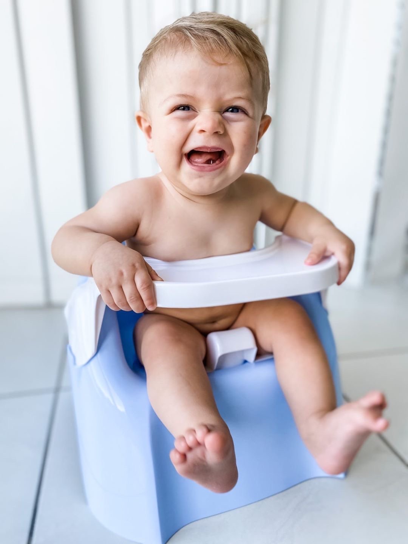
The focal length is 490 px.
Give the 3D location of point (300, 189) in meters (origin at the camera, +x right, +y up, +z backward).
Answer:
(0.23, 0.20, -1.20)

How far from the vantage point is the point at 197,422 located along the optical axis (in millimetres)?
467

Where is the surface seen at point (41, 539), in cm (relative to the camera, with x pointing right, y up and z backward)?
(-18, -29, -54)

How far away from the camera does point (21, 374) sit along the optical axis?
0.86 metres

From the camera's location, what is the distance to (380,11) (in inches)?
41.2

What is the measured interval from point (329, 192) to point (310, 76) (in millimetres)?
271

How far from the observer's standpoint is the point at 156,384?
512 millimetres

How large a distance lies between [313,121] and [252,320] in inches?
27.1

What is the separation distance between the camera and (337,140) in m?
1.16

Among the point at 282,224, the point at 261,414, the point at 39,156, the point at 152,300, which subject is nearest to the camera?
the point at 152,300

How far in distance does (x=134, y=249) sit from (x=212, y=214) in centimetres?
11

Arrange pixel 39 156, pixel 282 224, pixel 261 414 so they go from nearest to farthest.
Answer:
pixel 261 414
pixel 282 224
pixel 39 156

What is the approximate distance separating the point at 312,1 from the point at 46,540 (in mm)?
1097

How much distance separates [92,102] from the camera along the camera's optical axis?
1032 mm

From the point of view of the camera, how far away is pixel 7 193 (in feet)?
3.40

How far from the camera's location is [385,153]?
3.71ft

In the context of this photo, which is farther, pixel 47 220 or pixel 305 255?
pixel 47 220

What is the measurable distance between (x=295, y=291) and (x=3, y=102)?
30.0 inches

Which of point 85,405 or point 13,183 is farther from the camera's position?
point 13,183

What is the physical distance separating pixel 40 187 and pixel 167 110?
1.97ft

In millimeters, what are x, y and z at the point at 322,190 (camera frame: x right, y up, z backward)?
(290, 200, -1207)

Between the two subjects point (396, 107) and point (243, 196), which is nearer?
point (243, 196)

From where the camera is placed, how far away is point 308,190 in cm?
121
